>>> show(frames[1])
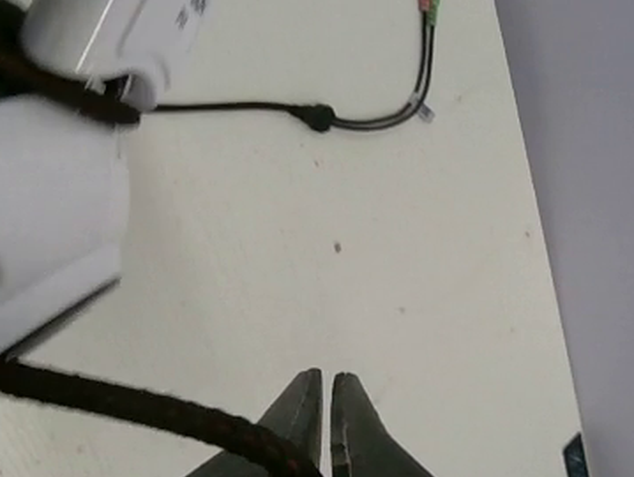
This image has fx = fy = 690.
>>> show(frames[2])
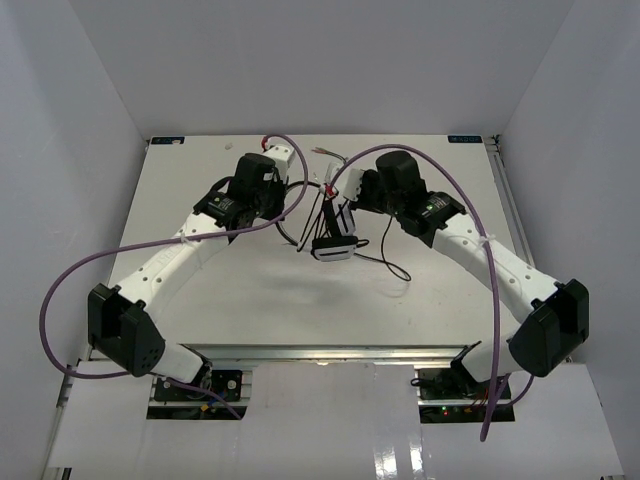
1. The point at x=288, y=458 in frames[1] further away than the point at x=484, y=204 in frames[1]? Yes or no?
No
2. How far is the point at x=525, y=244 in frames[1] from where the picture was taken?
57.7 cm
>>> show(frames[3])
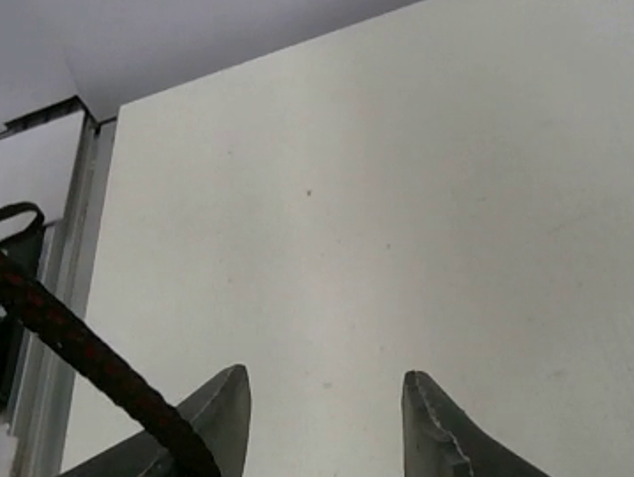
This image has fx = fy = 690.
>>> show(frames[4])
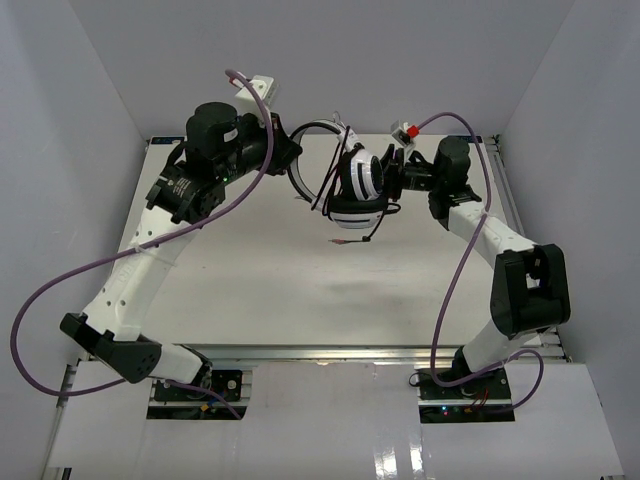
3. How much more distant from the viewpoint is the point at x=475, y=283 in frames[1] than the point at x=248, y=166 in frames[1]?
12.4 cm
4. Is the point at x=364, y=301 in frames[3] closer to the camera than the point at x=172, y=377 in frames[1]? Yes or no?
No
